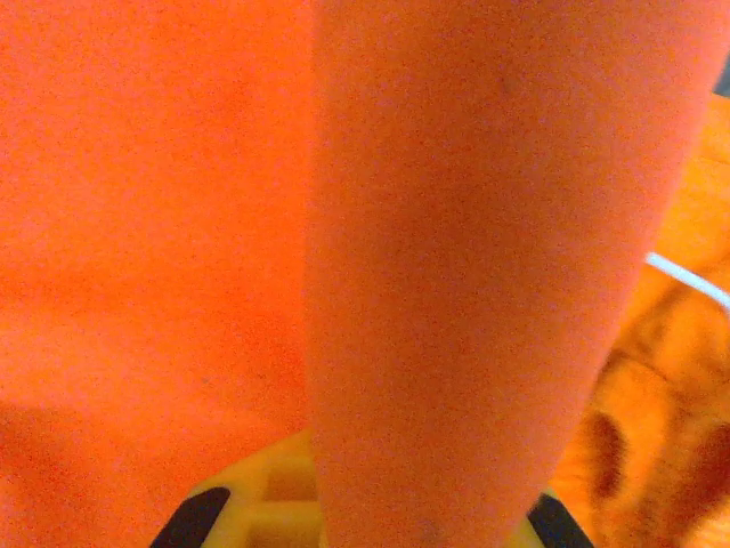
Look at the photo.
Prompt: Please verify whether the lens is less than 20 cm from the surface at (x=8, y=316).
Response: yep

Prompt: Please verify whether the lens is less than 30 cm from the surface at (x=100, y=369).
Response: yep

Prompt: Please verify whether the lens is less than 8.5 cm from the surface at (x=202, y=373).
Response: nope

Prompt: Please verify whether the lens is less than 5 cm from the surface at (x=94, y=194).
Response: nope

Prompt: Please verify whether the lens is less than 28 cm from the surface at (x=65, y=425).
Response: yep

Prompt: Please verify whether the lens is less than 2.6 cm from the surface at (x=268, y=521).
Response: nope

